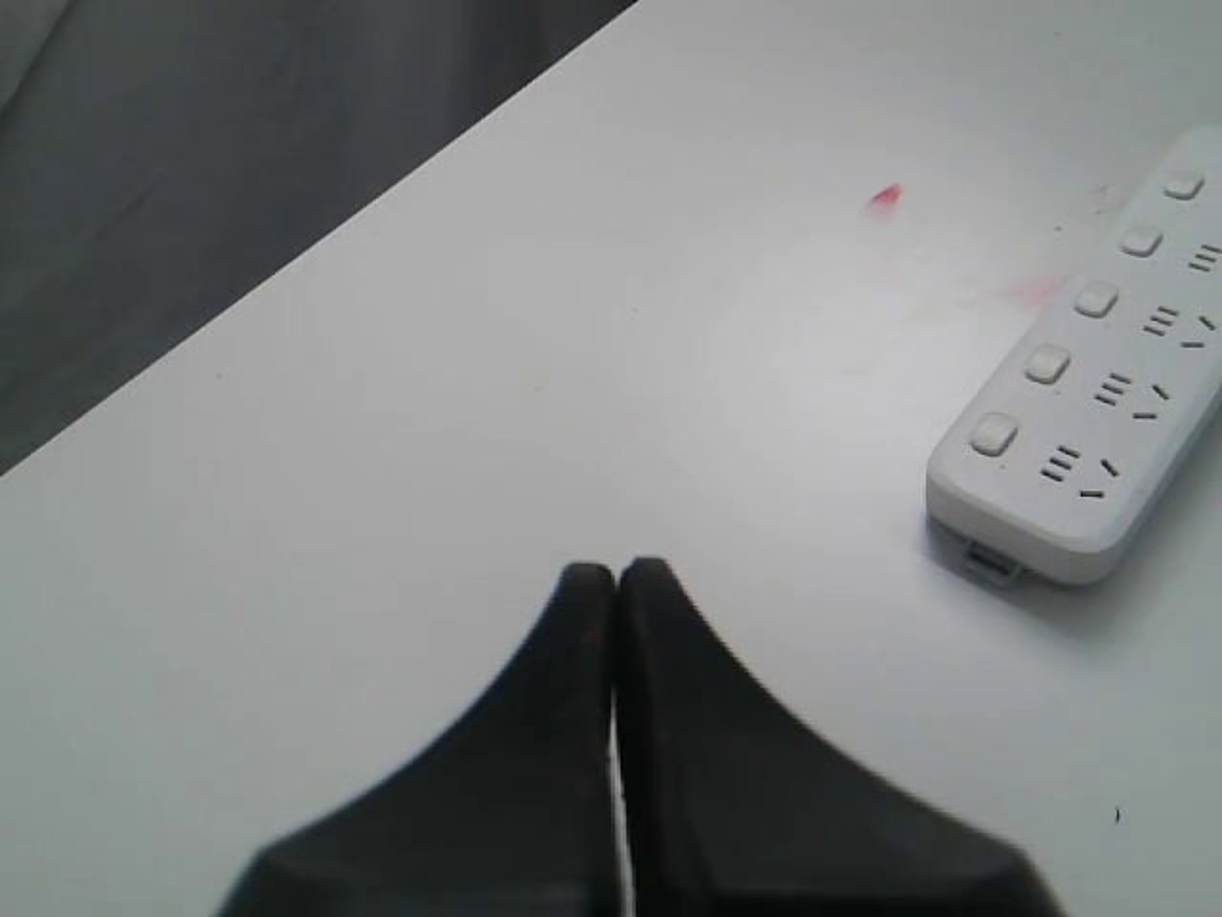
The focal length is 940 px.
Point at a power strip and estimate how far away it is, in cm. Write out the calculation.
Location: (1093, 402)
Edges: (1045, 308), (1202, 430)
Apparent size = sqrt((1202 - 1045)**2 + (430 - 308)**2) = 199 px
Actual size ~ 7.7 cm
Distance from the camera = focal length * actual size / apparent size = 940 * 7.7 / 199 = 36.4 cm
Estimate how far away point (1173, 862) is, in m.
0.29
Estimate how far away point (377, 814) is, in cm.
6.4
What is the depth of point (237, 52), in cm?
99.5
